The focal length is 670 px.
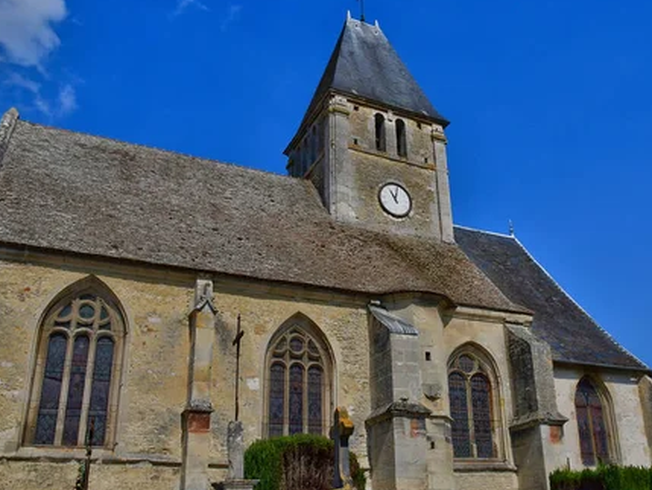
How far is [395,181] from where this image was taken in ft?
68.7

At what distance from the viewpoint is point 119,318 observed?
46.5ft

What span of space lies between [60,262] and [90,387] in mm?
2568

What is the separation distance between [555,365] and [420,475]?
683 centimetres

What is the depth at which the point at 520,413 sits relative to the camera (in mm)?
16571

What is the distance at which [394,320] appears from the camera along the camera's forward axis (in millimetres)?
15510

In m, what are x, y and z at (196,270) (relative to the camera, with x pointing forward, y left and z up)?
(14.62, 2.75, -0.54)

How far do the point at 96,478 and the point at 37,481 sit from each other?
976 mm

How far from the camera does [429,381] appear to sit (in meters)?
15.2

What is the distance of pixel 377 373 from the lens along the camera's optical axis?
1525 cm

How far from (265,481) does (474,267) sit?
376 inches

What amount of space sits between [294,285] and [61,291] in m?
4.83

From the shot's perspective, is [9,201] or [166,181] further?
[166,181]

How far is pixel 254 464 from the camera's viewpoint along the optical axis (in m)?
13.1

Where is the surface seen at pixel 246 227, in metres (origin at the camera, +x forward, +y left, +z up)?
(17.38, 2.01, 0.44)

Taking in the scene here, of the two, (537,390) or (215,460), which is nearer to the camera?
(215,460)

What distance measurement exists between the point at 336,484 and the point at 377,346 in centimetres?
503

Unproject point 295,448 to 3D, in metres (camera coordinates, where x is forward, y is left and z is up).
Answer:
(13.29, 0.60, -4.01)

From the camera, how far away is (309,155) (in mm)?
22645

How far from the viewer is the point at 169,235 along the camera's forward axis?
51.6ft
